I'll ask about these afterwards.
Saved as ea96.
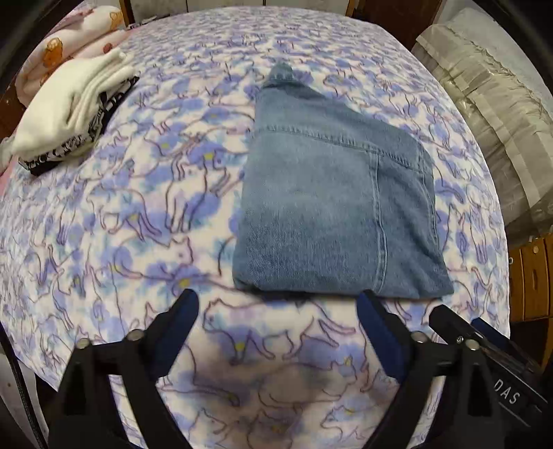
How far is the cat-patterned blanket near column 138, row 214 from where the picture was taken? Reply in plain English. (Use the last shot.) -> The depth is 22.0cm.
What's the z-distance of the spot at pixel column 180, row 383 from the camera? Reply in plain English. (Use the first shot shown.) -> I'd estimate 15.9cm.
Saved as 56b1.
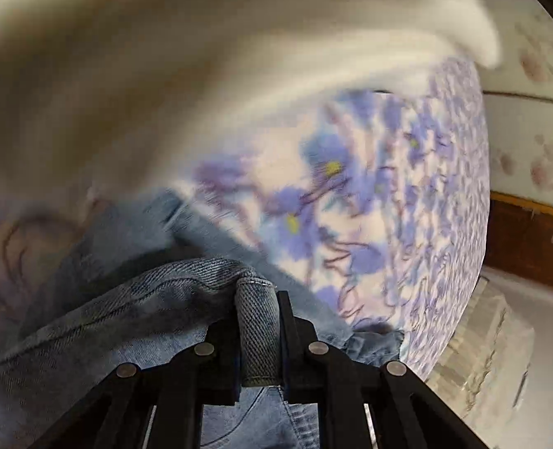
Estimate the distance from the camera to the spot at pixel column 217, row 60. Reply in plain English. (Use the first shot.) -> Maybe 35.3cm.
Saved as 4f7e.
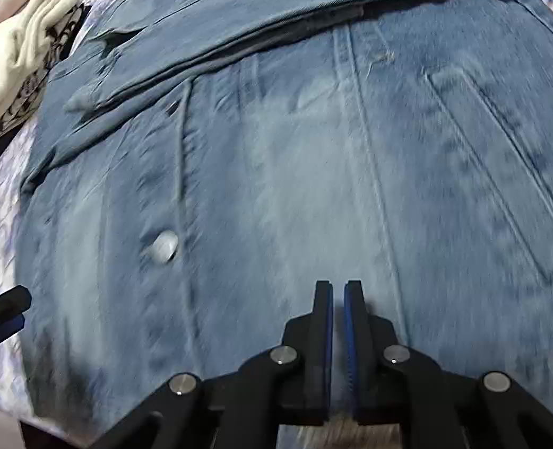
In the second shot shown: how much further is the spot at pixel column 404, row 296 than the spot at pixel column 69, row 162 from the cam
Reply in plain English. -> Roughly 24.7cm farther from the camera.
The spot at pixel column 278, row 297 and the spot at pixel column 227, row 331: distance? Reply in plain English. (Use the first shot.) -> approx 6.0cm
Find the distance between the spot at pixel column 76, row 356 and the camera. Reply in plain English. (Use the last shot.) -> It's about 21.5cm away.
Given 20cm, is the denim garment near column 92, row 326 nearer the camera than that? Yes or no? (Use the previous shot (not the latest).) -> yes
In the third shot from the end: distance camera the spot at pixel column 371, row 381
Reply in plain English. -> Somewhere near 17.2cm.
